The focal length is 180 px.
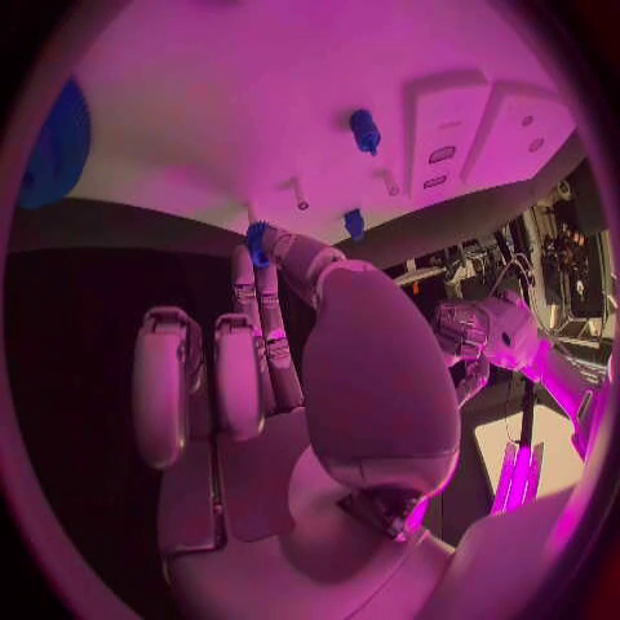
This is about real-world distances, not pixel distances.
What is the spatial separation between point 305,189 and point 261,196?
35mm

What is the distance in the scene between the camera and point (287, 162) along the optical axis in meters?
0.10

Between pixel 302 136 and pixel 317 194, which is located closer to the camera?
pixel 302 136

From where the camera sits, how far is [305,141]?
3.25 inches

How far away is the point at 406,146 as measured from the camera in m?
0.09

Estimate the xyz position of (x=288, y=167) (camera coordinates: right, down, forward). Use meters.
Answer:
(-0.011, -0.075, 0.099)

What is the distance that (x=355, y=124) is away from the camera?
71mm

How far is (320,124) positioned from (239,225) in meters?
0.10

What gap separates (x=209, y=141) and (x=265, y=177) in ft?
0.14

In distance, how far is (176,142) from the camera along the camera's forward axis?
0.182ft

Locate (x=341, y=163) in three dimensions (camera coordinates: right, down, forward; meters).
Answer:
(0.026, -0.083, 0.104)

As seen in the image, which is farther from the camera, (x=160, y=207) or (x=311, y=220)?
(x=311, y=220)

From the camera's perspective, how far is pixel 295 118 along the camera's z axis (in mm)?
67

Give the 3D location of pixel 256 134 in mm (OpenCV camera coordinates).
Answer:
(-25, -73, 71)

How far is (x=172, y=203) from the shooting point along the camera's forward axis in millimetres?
89

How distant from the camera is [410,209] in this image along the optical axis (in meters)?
0.18

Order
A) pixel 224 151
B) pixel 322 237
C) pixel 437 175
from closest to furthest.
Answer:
pixel 224 151 < pixel 437 175 < pixel 322 237

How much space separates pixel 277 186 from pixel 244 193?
24mm

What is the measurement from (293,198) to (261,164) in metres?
0.04

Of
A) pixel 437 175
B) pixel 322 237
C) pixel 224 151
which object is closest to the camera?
pixel 224 151

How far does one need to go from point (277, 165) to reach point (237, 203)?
0.134ft

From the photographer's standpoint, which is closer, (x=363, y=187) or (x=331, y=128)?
(x=331, y=128)

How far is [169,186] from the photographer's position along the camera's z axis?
0.250 feet
